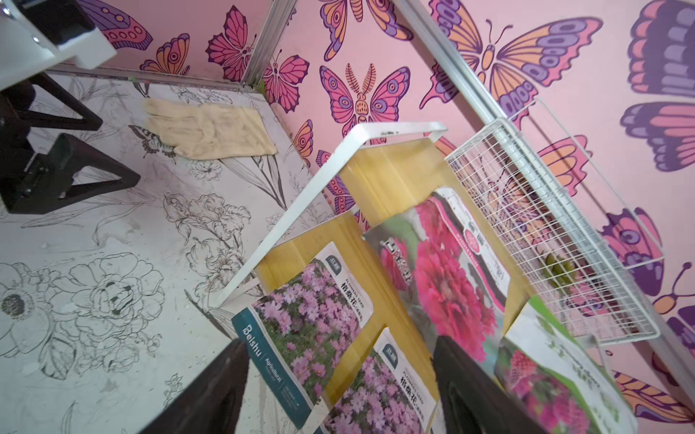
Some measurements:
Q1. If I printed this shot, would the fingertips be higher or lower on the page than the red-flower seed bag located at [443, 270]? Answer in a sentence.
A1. The fingertips are lower in the shot.

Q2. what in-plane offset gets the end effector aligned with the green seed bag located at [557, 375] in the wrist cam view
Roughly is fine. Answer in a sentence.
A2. That's 158 mm to the right and 92 mm down.

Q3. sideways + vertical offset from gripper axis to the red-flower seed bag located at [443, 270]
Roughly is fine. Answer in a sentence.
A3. To line the gripper up with the red-flower seed bag located at [443, 270] in its own frame, it should move 72 mm to the right and 24 mm down.

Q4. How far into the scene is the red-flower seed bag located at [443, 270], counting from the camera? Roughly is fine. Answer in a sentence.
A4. I'd say 175 mm.

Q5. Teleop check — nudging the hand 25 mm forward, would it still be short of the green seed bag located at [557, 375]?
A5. Yes

